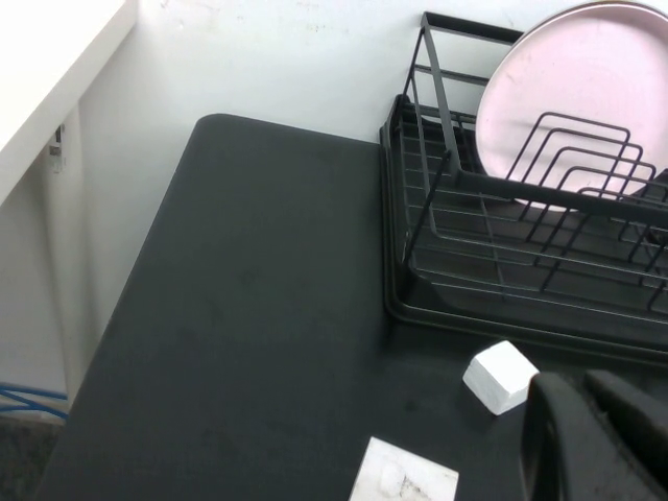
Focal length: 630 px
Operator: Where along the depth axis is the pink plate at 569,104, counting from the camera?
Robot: Estimated at 0.613 meters.
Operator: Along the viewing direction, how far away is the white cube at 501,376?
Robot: Somewhere near 0.421 meters.
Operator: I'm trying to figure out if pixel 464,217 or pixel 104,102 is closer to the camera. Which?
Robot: Pixel 464,217 is closer.
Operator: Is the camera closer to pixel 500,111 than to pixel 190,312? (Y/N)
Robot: N
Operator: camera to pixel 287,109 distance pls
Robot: Depth: 0.725 meters.
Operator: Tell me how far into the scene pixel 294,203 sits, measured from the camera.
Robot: I'd say 0.581 meters.
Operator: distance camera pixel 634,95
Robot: Pixel 634,95 sits about 0.605 meters away.
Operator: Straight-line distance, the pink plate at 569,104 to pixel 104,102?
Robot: ~0.499 meters
